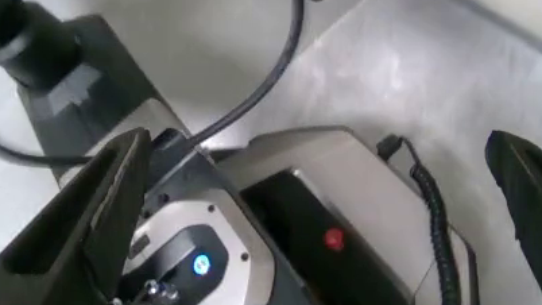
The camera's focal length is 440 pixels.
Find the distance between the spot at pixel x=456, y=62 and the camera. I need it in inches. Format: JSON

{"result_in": 34.2}

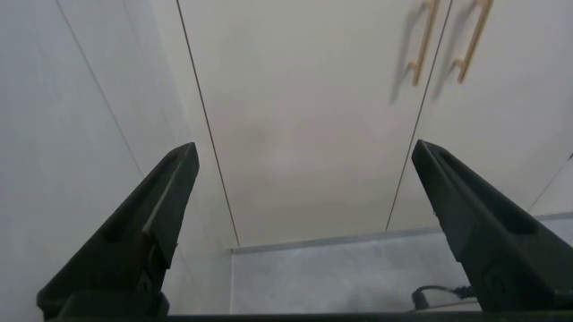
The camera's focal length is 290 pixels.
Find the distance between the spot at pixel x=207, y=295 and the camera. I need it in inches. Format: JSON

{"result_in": 22.3}

